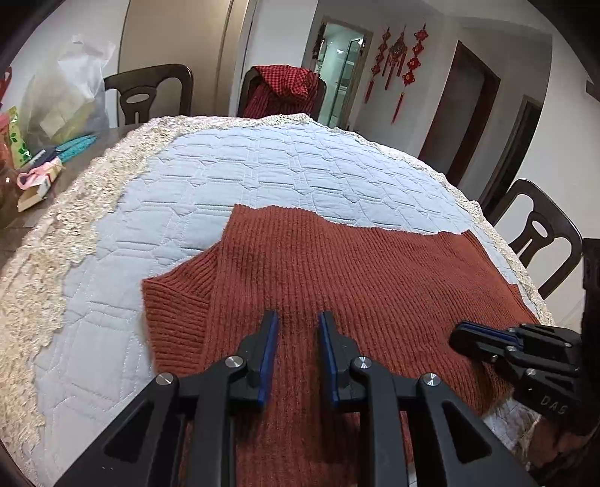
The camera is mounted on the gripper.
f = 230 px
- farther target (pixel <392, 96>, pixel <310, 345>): Pixel <392, 96>.
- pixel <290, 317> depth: 12.8 centimeters.
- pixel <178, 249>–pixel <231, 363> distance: 11.9 centimeters.
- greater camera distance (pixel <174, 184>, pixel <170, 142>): Pixel <170, 142>.
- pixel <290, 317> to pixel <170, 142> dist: 36.9 centimeters.
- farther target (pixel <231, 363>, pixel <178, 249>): Pixel <178, 249>.
